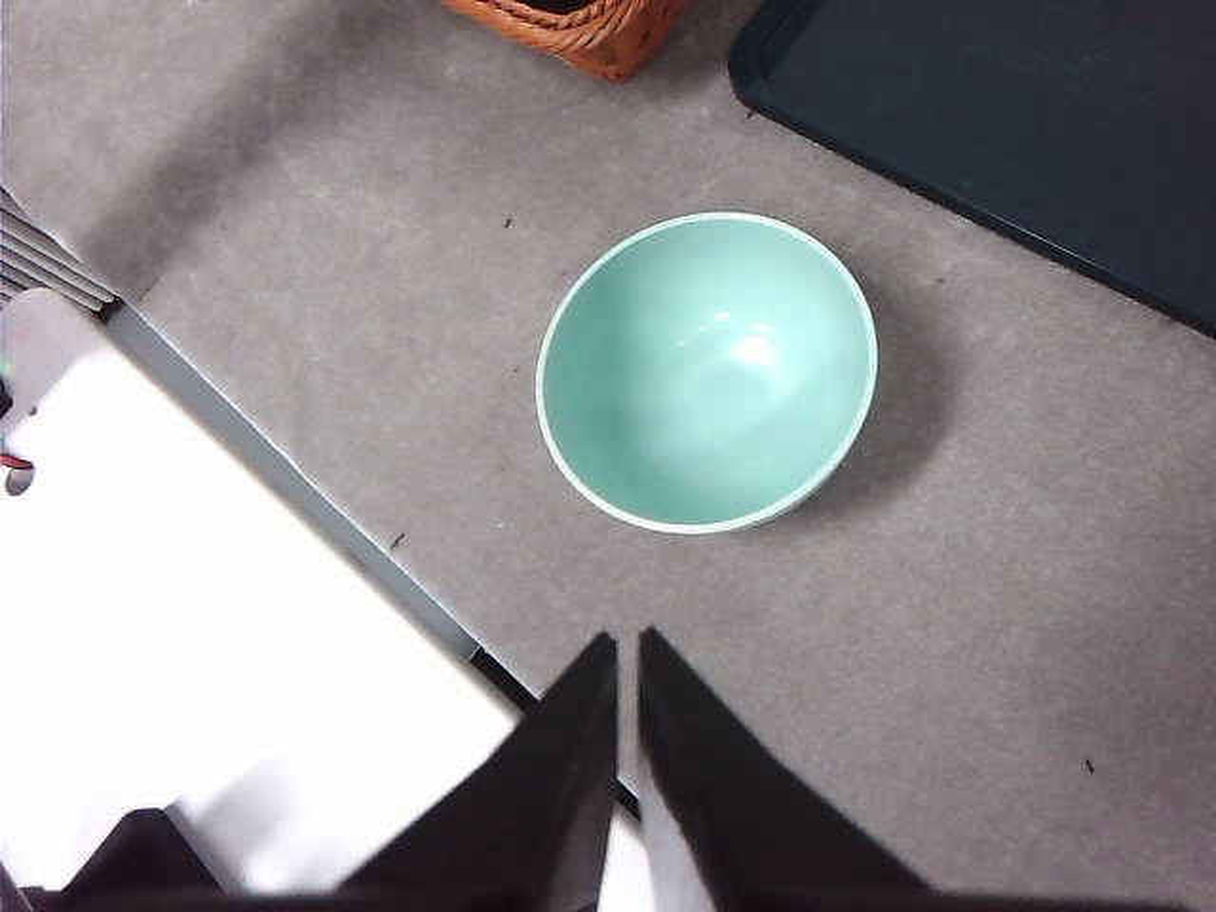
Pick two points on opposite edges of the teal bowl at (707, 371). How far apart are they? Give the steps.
Physical size ~ 12.2 cm
Edge pixels: (538, 373), (874, 373)
Size in the image = 874 - 538 = 336 px
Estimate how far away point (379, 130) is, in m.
0.455
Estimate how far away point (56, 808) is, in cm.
38.3
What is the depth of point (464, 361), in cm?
39.4
